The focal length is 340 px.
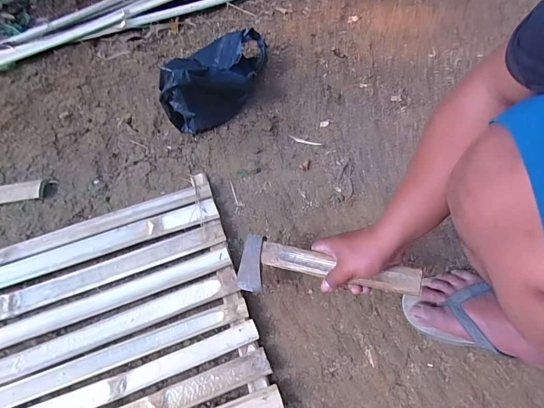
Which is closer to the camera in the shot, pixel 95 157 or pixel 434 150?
pixel 434 150

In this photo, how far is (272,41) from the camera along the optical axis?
2.985ft

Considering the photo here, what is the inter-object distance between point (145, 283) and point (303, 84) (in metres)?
0.569

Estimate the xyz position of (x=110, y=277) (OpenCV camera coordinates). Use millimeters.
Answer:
(-288, 130, 605)

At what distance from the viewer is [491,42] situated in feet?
2.766

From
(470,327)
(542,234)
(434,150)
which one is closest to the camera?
(542,234)

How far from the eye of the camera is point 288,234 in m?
0.637

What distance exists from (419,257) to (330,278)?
0.672 ft

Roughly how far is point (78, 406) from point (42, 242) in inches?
12.00

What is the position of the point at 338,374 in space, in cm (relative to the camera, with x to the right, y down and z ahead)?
(10.1, 25.9, 51.5)

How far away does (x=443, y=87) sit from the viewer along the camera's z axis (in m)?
0.802

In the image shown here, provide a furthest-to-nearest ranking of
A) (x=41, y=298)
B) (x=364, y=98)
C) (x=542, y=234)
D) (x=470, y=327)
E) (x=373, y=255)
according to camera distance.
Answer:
(x=364, y=98) → (x=41, y=298) → (x=470, y=327) → (x=373, y=255) → (x=542, y=234)

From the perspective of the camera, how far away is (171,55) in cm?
93.6

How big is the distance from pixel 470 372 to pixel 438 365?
0.045 metres

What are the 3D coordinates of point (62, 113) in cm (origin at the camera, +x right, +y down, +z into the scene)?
(-52.7, -22.7, 85.2)

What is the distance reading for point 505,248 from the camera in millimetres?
237

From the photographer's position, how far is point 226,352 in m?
0.523

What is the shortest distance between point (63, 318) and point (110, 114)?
1.613 feet

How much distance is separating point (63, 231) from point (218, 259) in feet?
1.026

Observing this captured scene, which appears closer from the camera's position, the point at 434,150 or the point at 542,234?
the point at 542,234

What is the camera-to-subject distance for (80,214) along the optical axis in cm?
69.4

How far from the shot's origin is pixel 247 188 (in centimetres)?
69.6
